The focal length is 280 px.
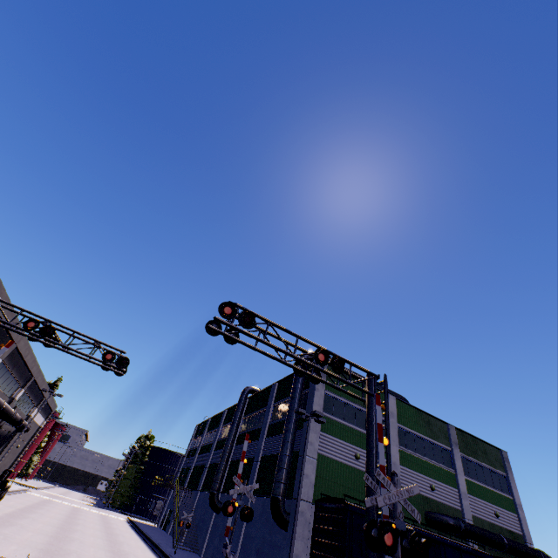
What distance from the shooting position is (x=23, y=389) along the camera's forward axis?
30.9 m

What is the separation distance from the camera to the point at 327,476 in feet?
65.2

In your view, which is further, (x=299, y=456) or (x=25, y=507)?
(x=25, y=507)

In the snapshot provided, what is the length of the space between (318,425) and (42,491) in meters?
58.6

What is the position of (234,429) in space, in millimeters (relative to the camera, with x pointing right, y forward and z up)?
(-5142, 31953, -17225)

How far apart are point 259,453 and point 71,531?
49.9ft

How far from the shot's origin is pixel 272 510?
18.1m

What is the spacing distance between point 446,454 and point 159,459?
61909 millimetres

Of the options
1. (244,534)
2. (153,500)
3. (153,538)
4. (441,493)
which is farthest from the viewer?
(153,500)

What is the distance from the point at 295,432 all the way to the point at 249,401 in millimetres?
15371

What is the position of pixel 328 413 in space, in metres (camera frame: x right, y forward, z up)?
(3.98, 22.52, -10.87)

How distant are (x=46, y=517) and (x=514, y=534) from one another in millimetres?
41721

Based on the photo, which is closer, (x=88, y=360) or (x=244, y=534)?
(x=88, y=360)

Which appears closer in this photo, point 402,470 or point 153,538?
point 402,470

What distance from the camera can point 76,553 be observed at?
1579cm

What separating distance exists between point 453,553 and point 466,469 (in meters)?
13.8

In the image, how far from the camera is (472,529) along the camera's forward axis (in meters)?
21.4

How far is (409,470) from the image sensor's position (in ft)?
76.8

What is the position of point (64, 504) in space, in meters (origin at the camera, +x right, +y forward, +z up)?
(-30.04, 39.16, -31.63)

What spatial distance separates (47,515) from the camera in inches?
999

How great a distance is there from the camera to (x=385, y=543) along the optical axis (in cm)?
771

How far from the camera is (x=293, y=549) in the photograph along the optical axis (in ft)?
51.8

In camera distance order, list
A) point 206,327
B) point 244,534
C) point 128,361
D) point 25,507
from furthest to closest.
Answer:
point 25,507, point 244,534, point 128,361, point 206,327
